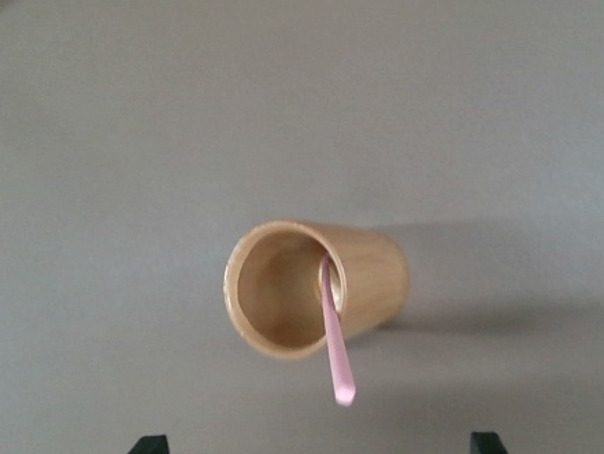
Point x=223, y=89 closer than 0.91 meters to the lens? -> yes
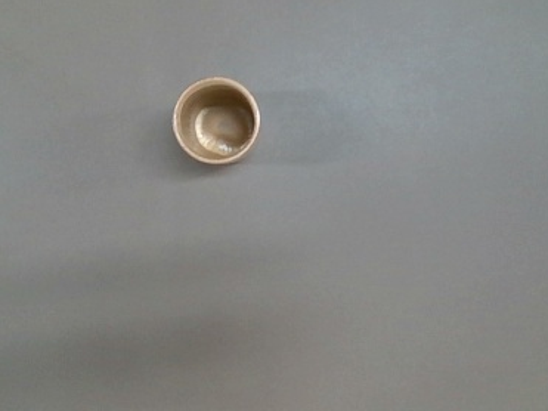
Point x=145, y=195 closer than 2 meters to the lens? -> yes
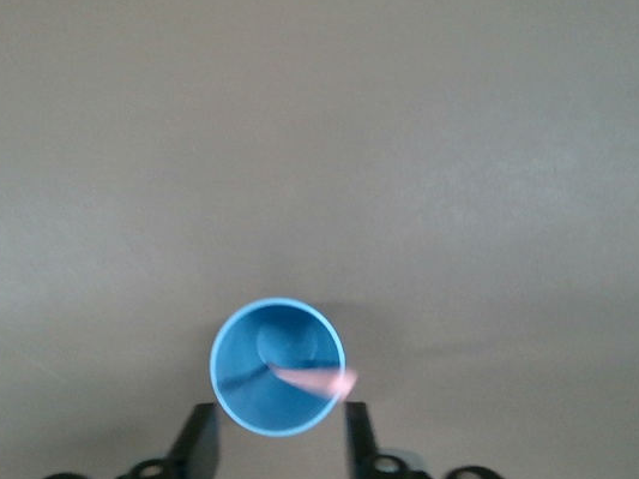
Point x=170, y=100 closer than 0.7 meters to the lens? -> yes
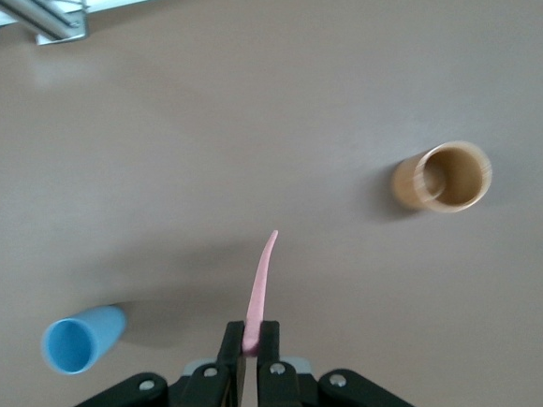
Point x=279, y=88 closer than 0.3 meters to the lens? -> no
